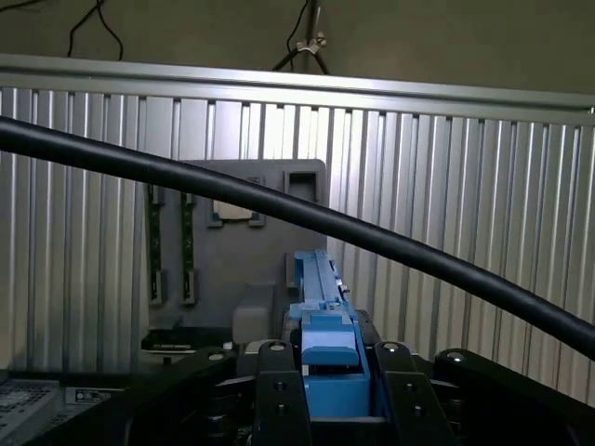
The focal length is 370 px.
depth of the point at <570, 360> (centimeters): 44.8
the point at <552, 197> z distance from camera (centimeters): 44.1
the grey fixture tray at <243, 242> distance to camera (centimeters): 41.8
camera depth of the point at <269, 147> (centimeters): 42.2
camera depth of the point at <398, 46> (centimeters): 130.8
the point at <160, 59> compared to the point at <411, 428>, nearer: point at <411, 428>
